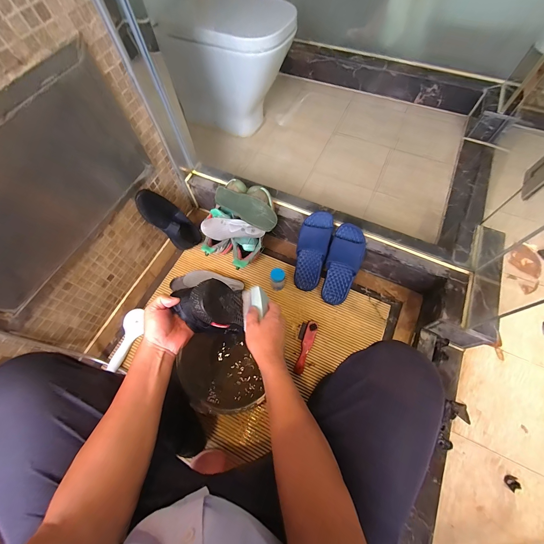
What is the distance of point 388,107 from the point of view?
1.365 metres

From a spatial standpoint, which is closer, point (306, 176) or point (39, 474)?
point (39, 474)

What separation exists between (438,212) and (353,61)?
99.5 centimetres

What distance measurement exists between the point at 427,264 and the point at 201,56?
1.139 m

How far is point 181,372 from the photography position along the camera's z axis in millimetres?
651

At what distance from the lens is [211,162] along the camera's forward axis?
46.15 inches

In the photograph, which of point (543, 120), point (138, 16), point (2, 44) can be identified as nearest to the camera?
point (2, 44)

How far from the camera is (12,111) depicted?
0.491 m

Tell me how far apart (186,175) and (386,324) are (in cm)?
92.7

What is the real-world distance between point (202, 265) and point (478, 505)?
1.084 m

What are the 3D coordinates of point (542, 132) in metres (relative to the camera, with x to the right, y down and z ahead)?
(1.294, -0.668, 1.207)

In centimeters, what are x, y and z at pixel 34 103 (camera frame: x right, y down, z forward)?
(-48.4, -34.3, 51.2)

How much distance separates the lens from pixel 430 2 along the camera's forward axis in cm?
117.0

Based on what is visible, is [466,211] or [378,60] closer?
[466,211]

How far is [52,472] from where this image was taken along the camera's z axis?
352 mm

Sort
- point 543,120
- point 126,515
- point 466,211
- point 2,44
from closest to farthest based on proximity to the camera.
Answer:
point 126,515 < point 2,44 < point 466,211 < point 543,120

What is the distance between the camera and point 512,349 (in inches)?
31.62

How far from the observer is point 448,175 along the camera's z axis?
44.46 inches

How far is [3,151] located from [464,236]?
4.031ft

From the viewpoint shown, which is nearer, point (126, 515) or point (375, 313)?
point (126, 515)

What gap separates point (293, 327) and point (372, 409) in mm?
501

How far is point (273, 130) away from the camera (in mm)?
1351

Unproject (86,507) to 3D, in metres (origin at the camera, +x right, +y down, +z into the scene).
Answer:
(-0.225, 0.285, 0.305)
